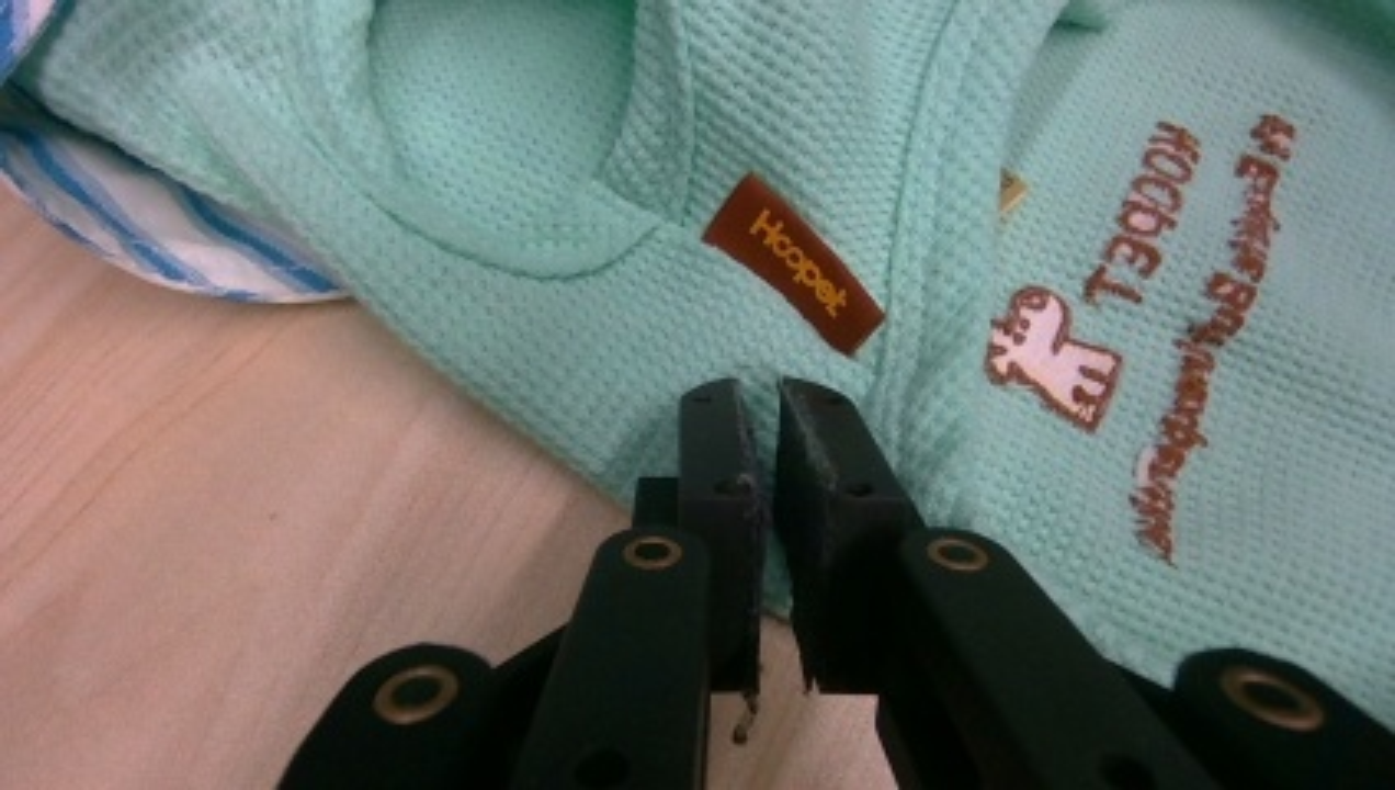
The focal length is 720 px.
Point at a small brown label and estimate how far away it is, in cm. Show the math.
Position in the image: (761, 235)
Edge pixels: (726, 205), (876, 328)
Apparent span = sqrt((876 - 726)^2 + (328 - 205)^2) = 194 px
True span ≈ 2.8 cm
Depth = focal length * true span / apparent span = 720 * 2.8 / 194 = 10.4 cm
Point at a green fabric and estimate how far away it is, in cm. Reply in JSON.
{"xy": [501, 149], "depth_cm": 11.0}
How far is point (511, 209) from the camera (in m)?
0.105
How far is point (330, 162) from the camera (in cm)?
9.9
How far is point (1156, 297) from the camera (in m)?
0.111
